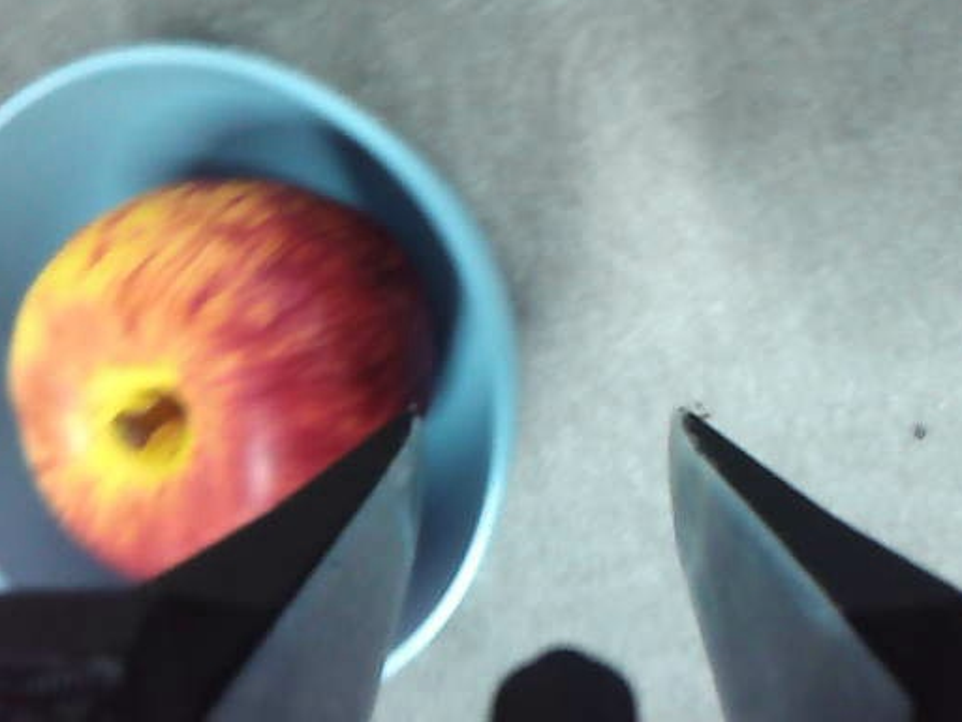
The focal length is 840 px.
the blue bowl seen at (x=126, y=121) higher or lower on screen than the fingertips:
higher
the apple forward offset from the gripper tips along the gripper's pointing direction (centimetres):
1.1
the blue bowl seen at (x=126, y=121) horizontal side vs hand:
left
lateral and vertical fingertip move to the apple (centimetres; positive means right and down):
-5.4, -1.2
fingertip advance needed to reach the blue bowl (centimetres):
4.9
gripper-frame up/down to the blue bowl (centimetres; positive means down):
-3.9
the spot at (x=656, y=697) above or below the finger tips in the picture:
below
